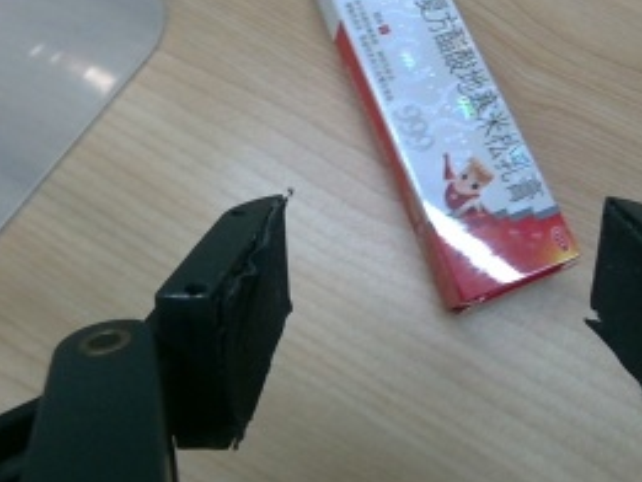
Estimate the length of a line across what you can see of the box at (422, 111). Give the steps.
True span ≈ 4.2 cm
Opposite edges: (374, 132), (492, 81)
Span in the image = √((492 − 374)² + (132 − 81)²) = 129 px
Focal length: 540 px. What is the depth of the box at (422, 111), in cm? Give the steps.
Distance from the camera = focal length × true span / span in the image = 540 × 4.2 / 129 = 17.6 cm
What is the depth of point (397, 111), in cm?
17.4
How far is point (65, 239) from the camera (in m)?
0.179
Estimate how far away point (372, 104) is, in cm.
17.7
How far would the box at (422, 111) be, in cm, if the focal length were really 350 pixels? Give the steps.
Distance from the camera = focal length × true span / span in the image = 350 × 4.2 / 129 = 11.4 cm
